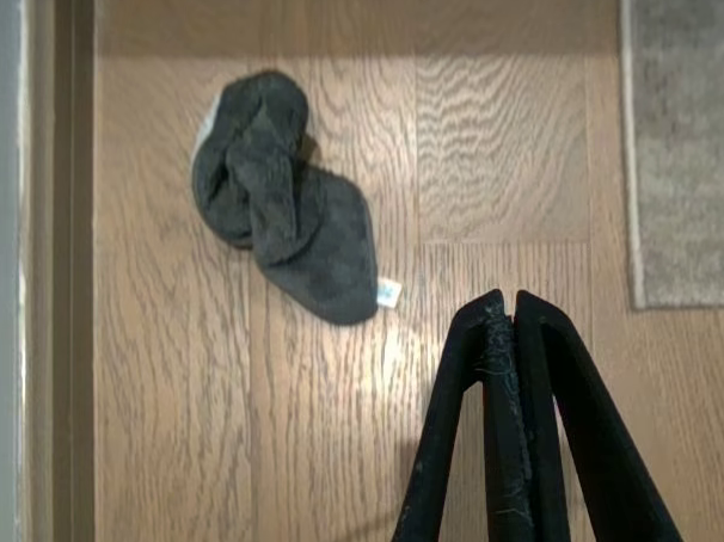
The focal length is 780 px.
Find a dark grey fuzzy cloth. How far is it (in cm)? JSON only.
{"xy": [280, 207], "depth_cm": 51.4}
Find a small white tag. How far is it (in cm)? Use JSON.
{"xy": [391, 287], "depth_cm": 58.5}
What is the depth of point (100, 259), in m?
0.584
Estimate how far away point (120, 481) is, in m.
0.581
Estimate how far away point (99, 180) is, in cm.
58.5
